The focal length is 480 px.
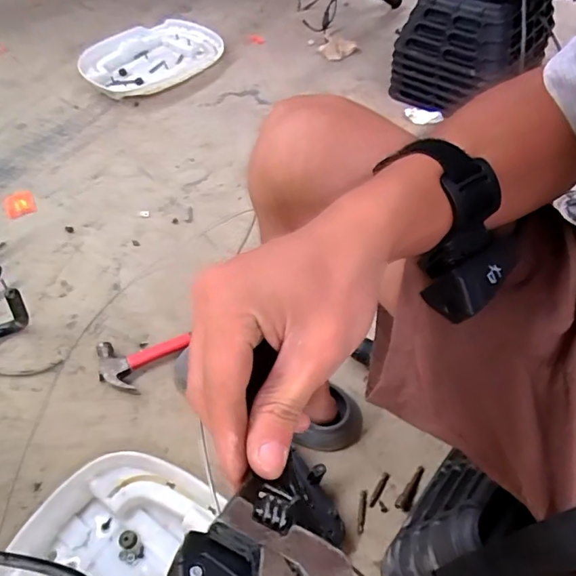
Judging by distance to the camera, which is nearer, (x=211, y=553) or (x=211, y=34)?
(x=211, y=553)

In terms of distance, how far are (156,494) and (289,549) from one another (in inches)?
19.33

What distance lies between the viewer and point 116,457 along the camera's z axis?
619 millimetres

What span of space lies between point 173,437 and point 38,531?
0.191 m

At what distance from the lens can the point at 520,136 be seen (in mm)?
282

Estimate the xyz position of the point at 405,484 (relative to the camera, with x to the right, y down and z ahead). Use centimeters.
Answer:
(15.4, 25.8, 63.0)

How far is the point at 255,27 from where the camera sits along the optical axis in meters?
1.398

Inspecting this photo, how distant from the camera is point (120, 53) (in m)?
1.269

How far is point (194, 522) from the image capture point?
58.3cm

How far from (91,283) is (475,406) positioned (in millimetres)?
713

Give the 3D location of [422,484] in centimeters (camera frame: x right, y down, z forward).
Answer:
(17.6, 25.7, 62.9)

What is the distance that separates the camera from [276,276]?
0.203 m

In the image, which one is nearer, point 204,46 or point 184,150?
point 184,150

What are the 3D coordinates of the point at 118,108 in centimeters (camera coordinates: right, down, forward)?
(-41.1, -43.6, 117.2)

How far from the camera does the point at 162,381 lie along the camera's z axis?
0.730 meters

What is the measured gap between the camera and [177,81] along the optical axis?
1238mm

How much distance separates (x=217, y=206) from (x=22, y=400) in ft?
1.597

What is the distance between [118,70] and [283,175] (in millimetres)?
1096

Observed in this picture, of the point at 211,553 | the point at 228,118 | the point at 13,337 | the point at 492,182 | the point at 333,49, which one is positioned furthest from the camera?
the point at 333,49

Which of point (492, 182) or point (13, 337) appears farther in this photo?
point (13, 337)

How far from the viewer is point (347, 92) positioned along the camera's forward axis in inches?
49.42

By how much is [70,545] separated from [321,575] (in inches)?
21.54

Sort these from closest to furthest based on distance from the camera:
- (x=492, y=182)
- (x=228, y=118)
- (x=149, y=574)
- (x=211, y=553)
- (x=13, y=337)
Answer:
1. (x=211, y=553)
2. (x=492, y=182)
3. (x=149, y=574)
4. (x=13, y=337)
5. (x=228, y=118)
